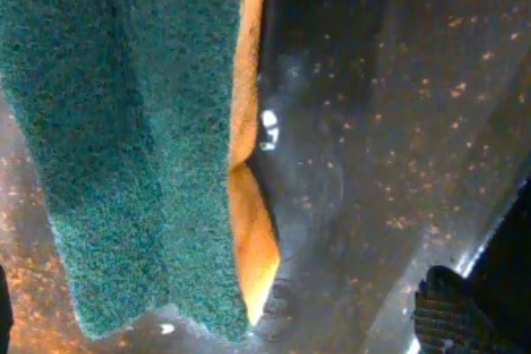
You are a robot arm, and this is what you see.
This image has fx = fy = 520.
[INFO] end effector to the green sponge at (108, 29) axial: 2.2cm
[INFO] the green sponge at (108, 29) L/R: Left
